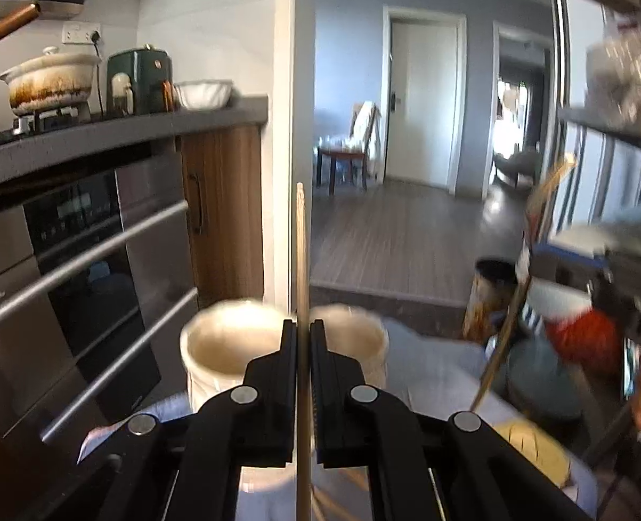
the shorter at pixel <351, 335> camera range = 291 millimeters
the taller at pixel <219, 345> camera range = 223 millimeters
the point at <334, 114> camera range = 3435 millimeters
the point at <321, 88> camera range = 3333 millimeters
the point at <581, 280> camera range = 137 millimeters
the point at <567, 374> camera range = 709 millimeters
